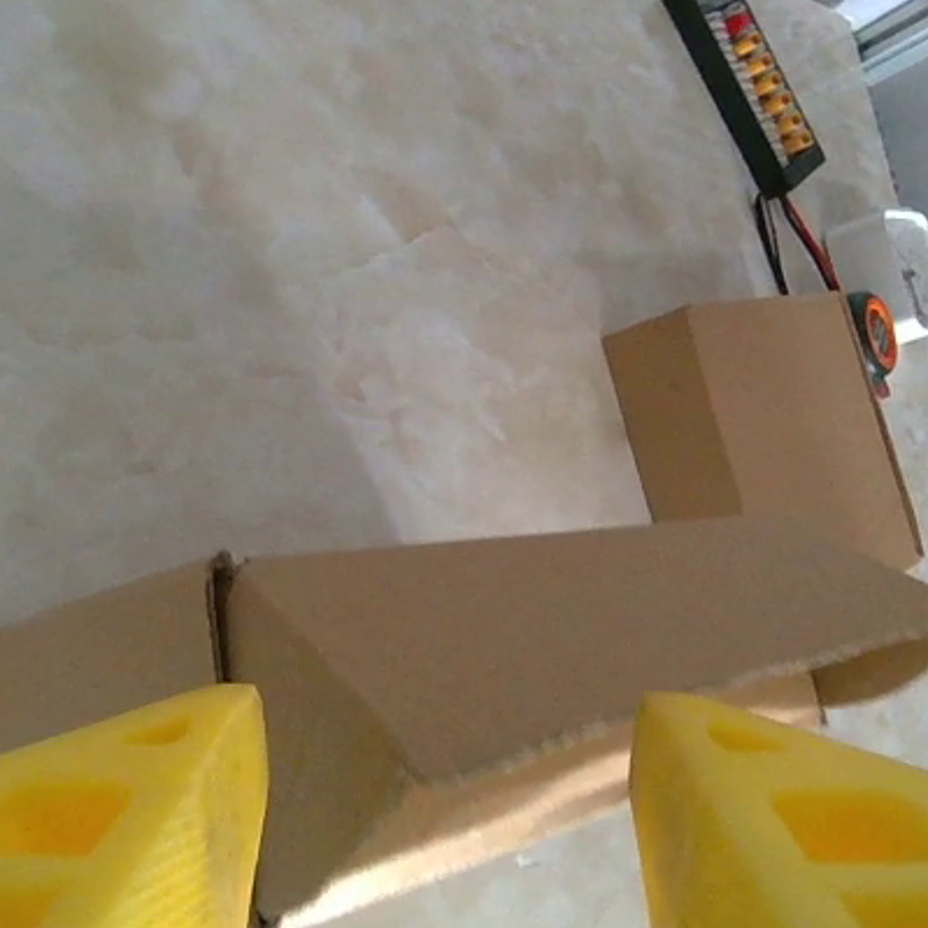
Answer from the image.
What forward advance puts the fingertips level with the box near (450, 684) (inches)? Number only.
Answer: 1.3
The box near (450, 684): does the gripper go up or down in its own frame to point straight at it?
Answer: down
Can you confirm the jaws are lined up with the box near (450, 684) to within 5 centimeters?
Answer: yes
